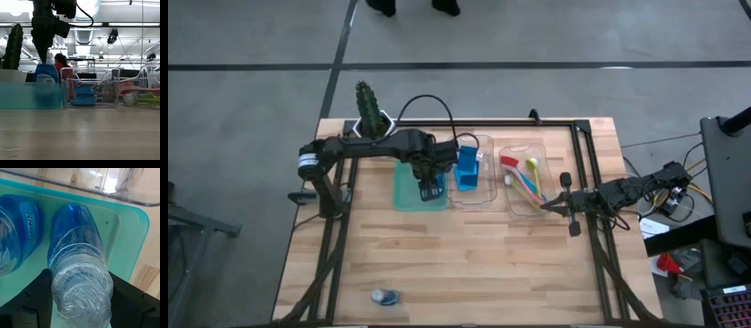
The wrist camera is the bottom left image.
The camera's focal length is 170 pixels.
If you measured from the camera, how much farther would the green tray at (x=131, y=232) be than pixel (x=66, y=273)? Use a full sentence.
The green tray at (x=131, y=232) is more remote from the camera than pixel (x=66, y=273) by 16.7 cm.
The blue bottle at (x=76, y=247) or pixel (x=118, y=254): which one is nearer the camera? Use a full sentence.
Between pixel (x=118, y=254) and the blue bottle at (x=76, y=247), the nearer to the camera turns out to be the blue bottle at (x=76, y=247).
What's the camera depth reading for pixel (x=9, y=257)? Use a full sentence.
In camera coordinates, pixel (x=9, y=257) has a depth of 12.4 cm.
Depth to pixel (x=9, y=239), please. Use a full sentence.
Pixel (x=9, y=239) lies at roughly 12.7 cm from the camera.
